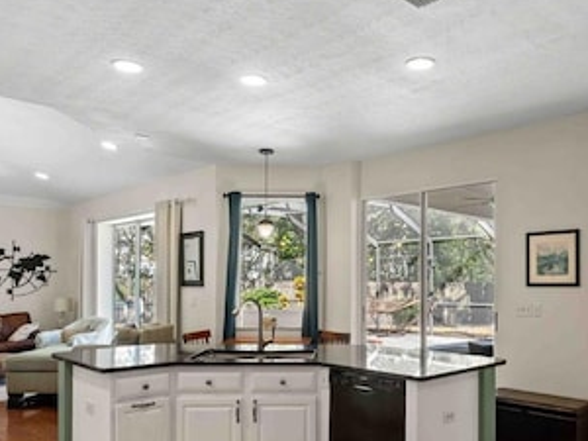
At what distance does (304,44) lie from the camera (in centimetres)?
331

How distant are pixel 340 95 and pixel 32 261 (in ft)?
25.3

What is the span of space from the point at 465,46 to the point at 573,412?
261 centimetres

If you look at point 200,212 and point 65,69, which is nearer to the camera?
point 65,69

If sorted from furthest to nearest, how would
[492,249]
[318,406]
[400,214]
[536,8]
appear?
[400,214] → [492,249] → [318,406] → [536,8]

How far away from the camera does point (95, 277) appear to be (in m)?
9.57

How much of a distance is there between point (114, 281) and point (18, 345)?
65.0 inches

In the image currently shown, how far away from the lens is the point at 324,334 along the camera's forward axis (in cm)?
577

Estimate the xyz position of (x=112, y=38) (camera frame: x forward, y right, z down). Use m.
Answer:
(3.37, -0.95, -0.96)

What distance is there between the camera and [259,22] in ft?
10.1

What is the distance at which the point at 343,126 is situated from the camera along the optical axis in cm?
485

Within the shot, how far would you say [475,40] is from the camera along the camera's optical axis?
310cm

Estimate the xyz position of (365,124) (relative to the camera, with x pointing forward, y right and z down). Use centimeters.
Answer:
(477, 62, -78)

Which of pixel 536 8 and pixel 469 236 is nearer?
pixel 536 8

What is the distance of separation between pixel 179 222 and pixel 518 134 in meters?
4.11

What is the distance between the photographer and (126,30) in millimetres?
3273

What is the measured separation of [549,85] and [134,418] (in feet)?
10.9

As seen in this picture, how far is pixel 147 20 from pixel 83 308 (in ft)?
24.0

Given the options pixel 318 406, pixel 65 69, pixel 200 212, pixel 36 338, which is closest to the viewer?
pixel 318 406

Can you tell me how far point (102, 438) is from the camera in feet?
10.5

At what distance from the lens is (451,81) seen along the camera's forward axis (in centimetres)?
370

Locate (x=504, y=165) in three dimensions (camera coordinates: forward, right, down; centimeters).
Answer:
(473, 183, -47)

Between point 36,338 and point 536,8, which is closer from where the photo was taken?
point 536,8
